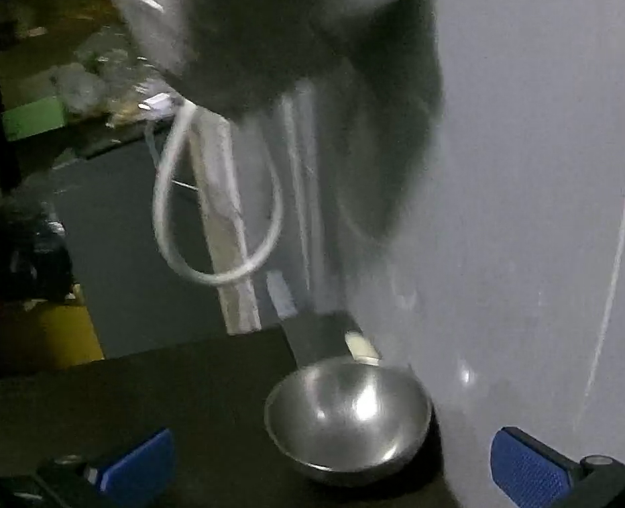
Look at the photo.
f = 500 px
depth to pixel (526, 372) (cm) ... 21.5
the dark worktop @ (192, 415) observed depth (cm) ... 43.9
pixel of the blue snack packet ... not in the image
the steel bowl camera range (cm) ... 37.8
